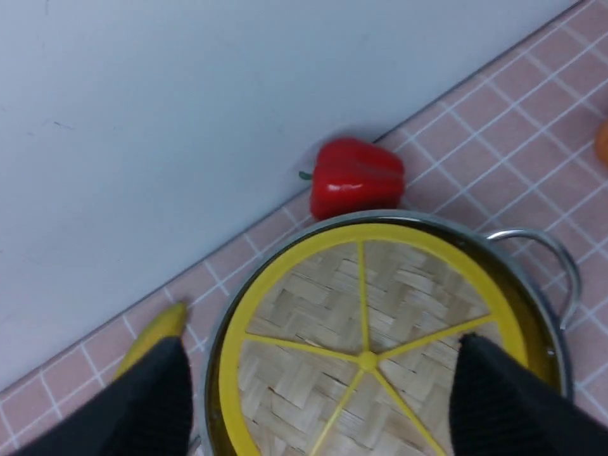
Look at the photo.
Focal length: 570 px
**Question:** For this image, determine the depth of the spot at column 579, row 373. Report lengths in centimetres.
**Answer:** Maybe 44.4 centimetres.

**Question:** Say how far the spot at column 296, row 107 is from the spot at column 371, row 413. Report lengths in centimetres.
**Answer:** It comes to 24.4 centimetres.

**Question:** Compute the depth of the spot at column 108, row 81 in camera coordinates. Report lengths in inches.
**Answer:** That's 13.7 inches.

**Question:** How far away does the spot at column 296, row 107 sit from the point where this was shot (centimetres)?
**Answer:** That's 46.8 centimetres.

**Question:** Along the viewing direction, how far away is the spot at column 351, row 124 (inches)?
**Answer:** It's roughly 20.8 inches from the lens.

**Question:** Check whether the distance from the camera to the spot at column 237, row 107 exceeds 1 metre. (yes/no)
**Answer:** no

